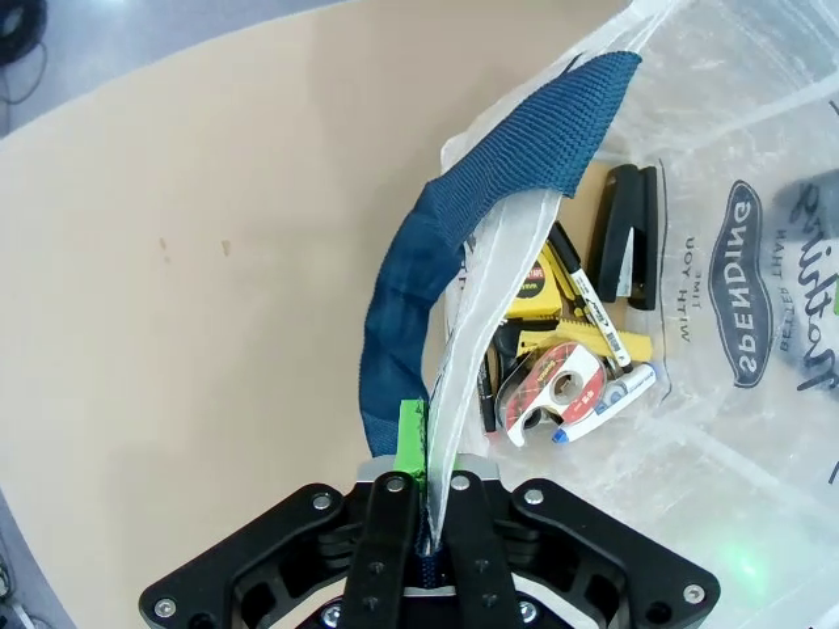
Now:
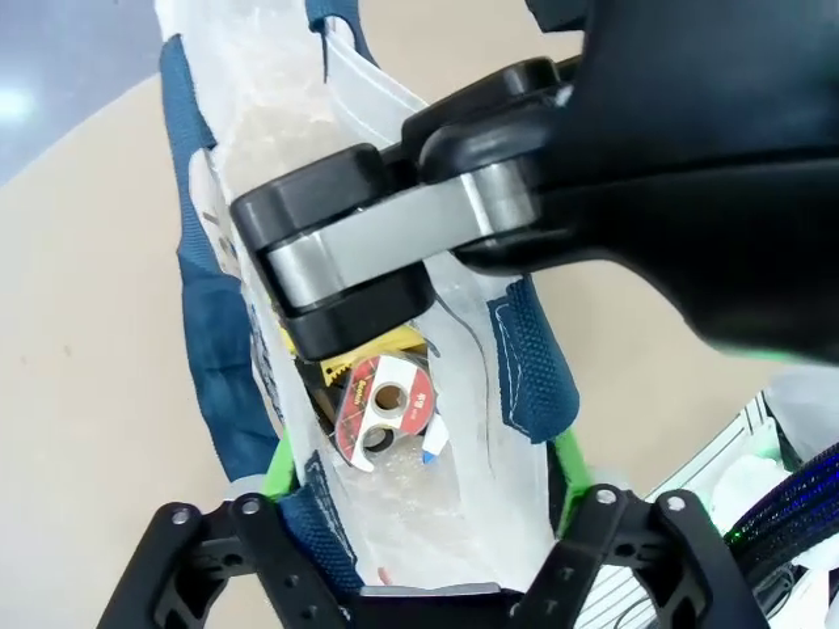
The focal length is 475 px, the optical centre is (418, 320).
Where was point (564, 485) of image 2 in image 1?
on the gripper
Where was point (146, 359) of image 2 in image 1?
[325, 279]
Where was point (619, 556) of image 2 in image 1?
on the gripper
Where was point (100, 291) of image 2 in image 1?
[288, 193]
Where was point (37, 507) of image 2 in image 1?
[128, 407]
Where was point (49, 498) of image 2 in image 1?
[148, 401]
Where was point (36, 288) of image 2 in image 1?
[202, 169]
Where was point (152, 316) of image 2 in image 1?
[346, 236]
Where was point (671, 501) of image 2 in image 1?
on the gripper
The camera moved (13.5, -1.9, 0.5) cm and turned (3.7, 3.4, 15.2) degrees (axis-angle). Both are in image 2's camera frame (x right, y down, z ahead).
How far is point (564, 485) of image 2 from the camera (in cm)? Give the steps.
Match in image 1: it moves with the camera, so can't triangulate
Depth by eye: about 10.6 cm
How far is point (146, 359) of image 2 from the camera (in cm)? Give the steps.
Match in image 1: (325, 279)
Lens distortion: too large to triangulate
Depth by eye: about 36.0 cm
